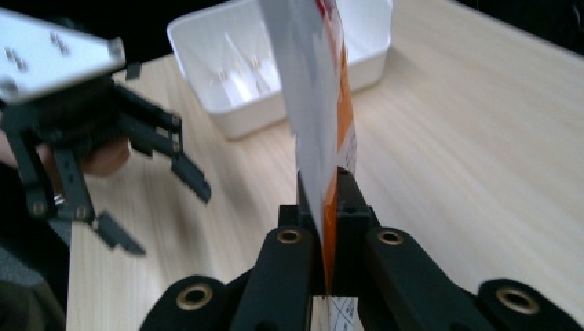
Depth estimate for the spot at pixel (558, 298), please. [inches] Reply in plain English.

In camera coordinates, the spot at pixel (558, 298) has a depth of 8.1 inches.

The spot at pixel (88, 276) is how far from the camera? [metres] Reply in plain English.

The z-distance from the camera to the spot at pixel (88, 276) is 0.262 metres.

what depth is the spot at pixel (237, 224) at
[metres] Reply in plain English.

The spot at pixel (237, 224) appears at a camera distance of 0.275 metres.

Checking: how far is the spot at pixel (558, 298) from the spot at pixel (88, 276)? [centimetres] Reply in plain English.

The vector from the spot at pixel (558, 298) to the spot at pixel (88, 276) has a length of 36.7 centimetres.

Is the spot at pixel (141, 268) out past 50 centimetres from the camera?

no

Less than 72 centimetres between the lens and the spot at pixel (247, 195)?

yes

